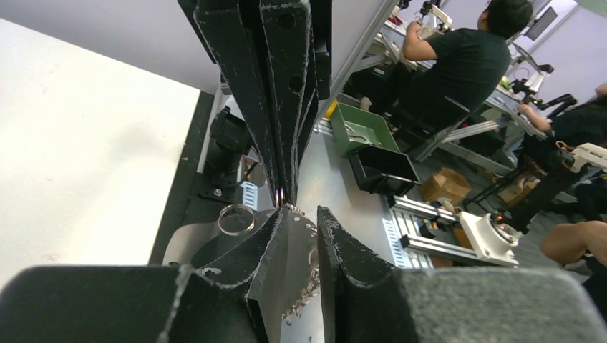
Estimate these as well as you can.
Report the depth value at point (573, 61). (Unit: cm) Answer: About 306 cm.
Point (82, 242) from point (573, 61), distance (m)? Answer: Just about 4.15 m.
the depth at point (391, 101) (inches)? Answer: Close to 89 in.
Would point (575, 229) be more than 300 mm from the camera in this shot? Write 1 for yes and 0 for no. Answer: 1
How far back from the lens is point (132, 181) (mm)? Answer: Its depth is about 530 mm.
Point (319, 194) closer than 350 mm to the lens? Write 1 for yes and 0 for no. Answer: 0
